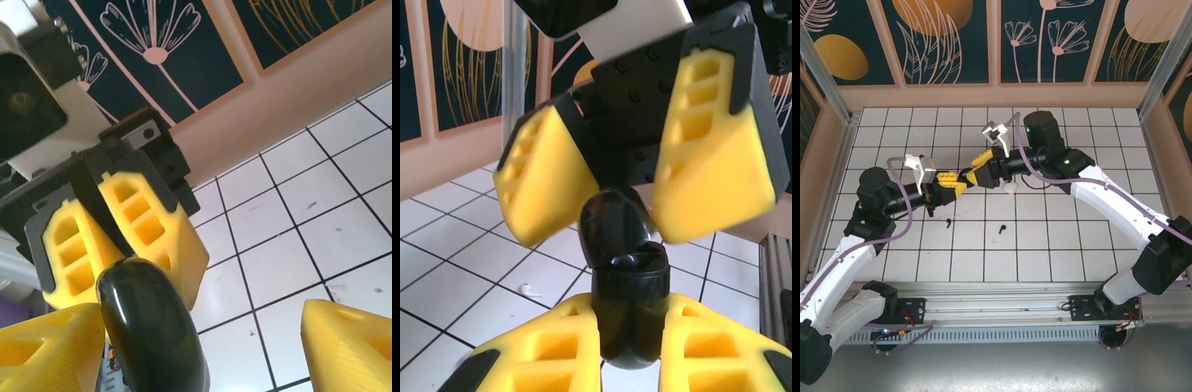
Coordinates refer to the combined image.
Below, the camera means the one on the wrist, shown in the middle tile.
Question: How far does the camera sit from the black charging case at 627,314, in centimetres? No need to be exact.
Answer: 8 centimetres

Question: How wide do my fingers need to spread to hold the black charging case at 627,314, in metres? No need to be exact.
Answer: 0.02 metres

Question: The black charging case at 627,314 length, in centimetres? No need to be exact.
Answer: 5 centimetres

